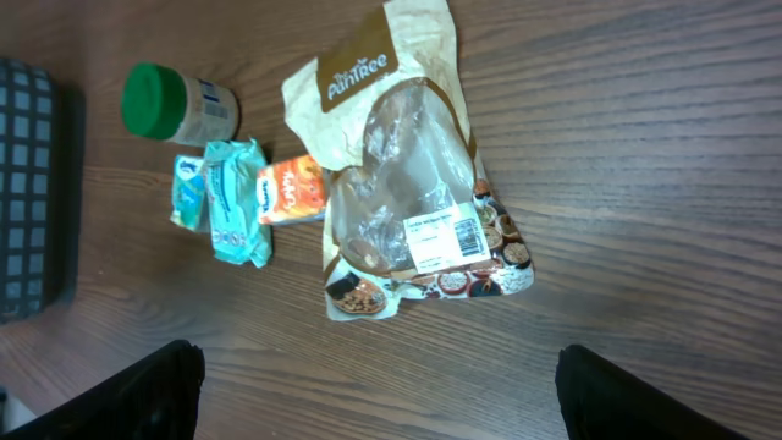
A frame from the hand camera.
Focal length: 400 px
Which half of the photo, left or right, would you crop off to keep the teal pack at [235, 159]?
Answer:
Right
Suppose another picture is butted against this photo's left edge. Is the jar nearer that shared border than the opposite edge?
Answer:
Yes
